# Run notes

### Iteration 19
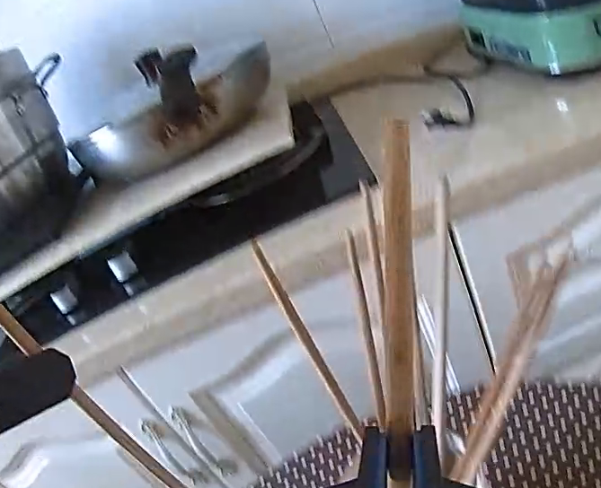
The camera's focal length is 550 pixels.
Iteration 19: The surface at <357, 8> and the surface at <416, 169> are five hundred twenty-six millimetres apart.

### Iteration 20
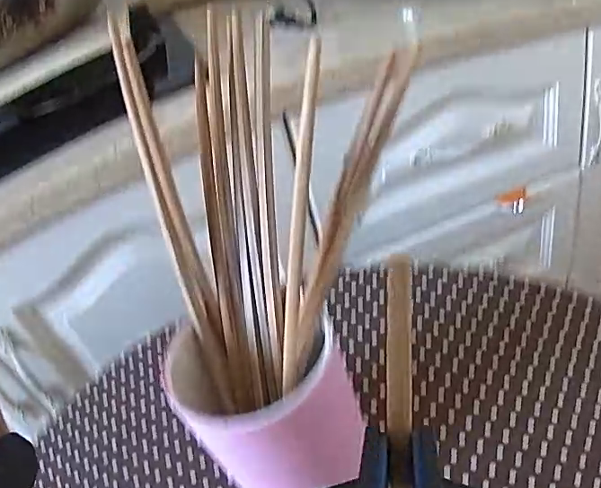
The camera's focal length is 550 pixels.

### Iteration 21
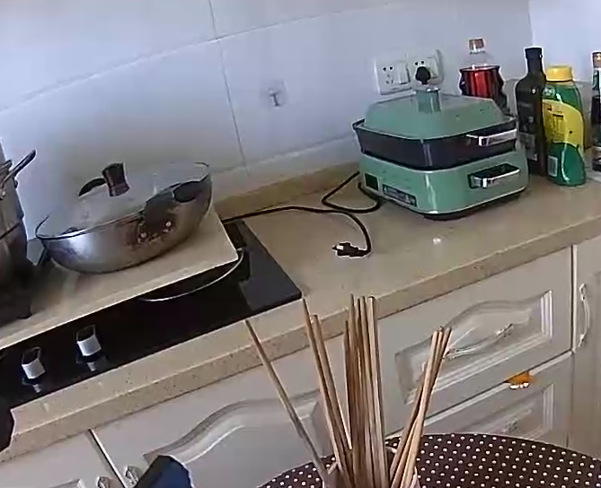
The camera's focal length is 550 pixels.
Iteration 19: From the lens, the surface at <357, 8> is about nine hundred seventy-nine millimetres away.
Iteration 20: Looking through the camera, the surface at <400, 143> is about six hundred eight millimetres away.
